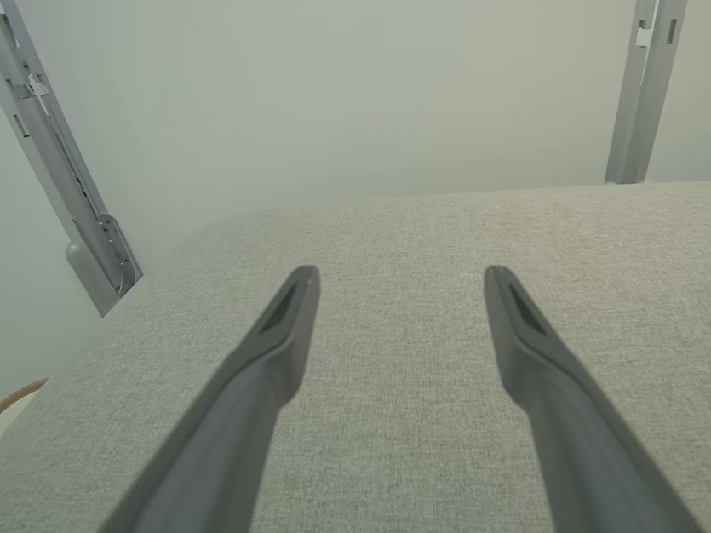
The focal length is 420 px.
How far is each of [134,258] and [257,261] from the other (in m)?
0.671

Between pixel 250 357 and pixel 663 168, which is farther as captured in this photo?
pixel 663 168

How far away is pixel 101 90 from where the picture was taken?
0.724m

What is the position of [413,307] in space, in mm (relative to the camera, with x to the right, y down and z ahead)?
(41, 29, 289)

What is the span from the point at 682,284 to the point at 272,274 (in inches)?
12.10

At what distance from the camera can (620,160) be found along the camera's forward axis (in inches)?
26.97

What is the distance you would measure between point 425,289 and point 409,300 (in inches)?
0.65

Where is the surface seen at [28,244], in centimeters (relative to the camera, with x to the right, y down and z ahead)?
(-50.6, -3.4, 66.1)

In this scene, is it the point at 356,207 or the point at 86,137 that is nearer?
the point at 356,207

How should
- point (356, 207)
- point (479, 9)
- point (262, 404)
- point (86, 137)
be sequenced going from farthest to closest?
point (86, 137)
point (479, 9)
point (356, 207)
point (262, 404)

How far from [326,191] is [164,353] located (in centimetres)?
52.9

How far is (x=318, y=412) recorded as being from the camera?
23.4cm

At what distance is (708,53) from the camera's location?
0.574 meters

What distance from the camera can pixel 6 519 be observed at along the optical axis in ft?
0.718

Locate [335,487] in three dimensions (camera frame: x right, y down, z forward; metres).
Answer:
(-0.009, 0.105, 0.199)

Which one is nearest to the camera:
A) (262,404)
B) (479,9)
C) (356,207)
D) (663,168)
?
(262,404)

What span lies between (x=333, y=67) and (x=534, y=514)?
0.656 metres

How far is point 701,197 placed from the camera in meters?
0.378

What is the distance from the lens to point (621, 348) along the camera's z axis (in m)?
0.232

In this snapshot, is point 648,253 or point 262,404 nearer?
point 262,404

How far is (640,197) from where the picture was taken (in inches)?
15.35

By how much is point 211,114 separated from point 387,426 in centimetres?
67.2

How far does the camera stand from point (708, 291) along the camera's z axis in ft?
0.842
